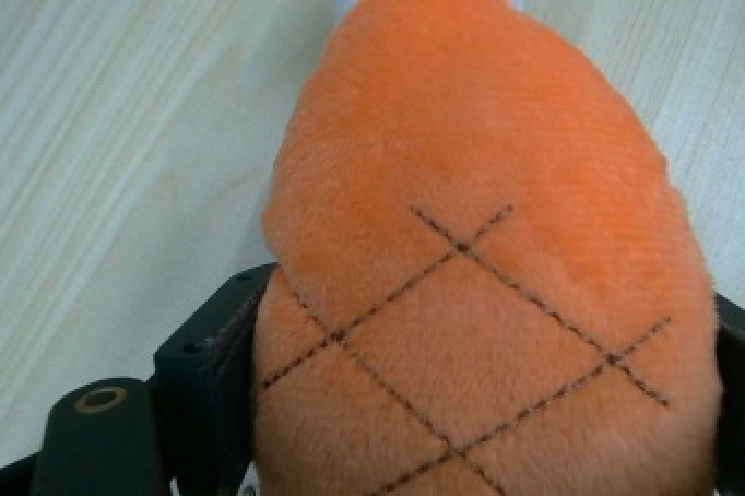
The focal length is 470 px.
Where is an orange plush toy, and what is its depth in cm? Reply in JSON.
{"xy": [488, 385], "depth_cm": 5.9}
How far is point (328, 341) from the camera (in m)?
0.063
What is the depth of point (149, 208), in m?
0.123
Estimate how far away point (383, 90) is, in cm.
6.8
